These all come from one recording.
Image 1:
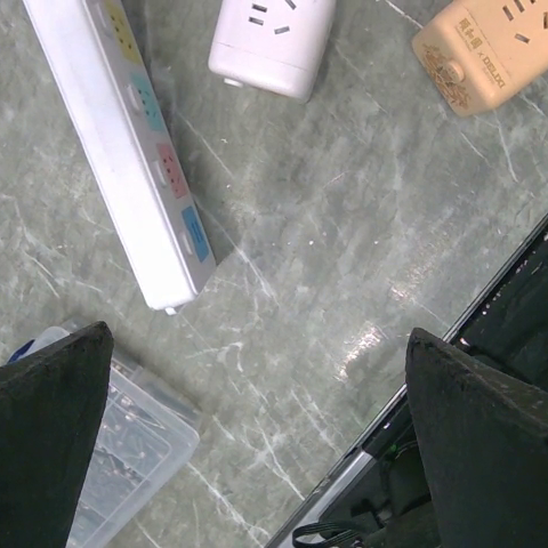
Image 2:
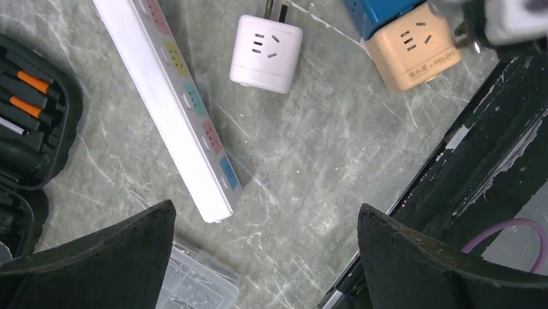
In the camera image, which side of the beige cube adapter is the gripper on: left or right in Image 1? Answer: left
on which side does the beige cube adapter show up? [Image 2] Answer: right
